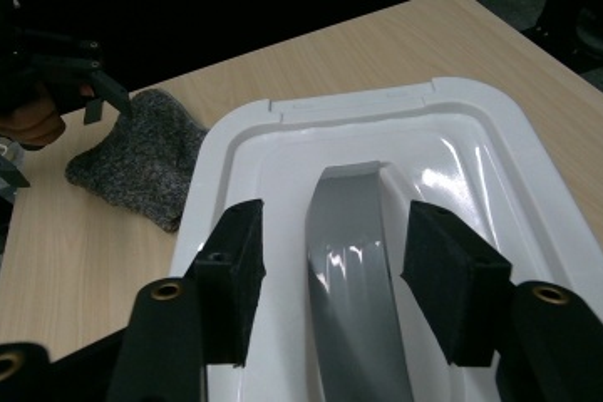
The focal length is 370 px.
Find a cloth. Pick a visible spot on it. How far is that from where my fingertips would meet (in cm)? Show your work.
Where the fingertips would meet: pixel (328, 222), depth ≈ 11.2 cm
Cloth: pixel (136, 170), depth ≈ 33.6 cm
Forward = object depth − fingertip depth = 33.6 − 11.2 = 22.4 cm
Right of the fingertips ≈ -16.0 cm
Down from the fingertips ≈ -3.5 cm
Distance = √(forward² + right² + down²) = √(22.4² + (-16.0)² + (-3.5)²) = 27.7 cm
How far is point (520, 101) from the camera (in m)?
0.36
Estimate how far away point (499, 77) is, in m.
0.39
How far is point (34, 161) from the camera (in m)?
0.43
